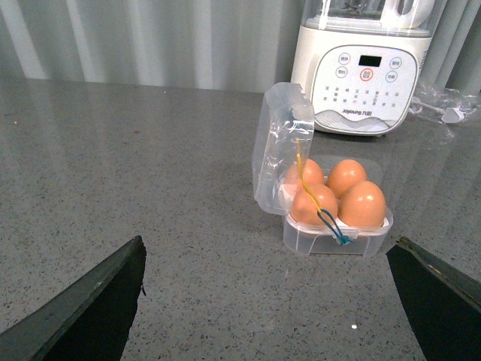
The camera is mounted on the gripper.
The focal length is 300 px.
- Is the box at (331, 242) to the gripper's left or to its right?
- The box at (331, 242) lies to the gripper's right.
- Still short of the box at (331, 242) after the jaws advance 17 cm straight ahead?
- no
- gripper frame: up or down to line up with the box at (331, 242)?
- Move the gripper down.
